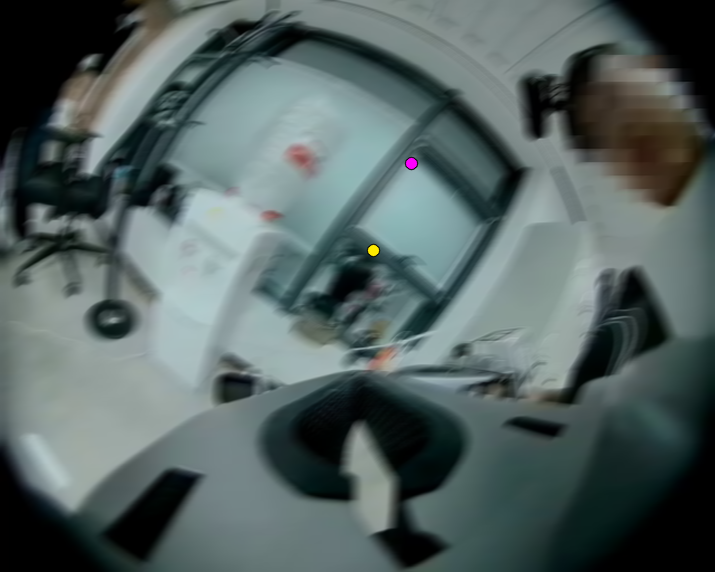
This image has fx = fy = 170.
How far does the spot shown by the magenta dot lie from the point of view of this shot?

978 millimeters

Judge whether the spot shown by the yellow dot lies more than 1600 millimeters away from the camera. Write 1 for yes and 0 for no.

0

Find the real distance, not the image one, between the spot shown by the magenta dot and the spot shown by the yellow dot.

686 millimeters

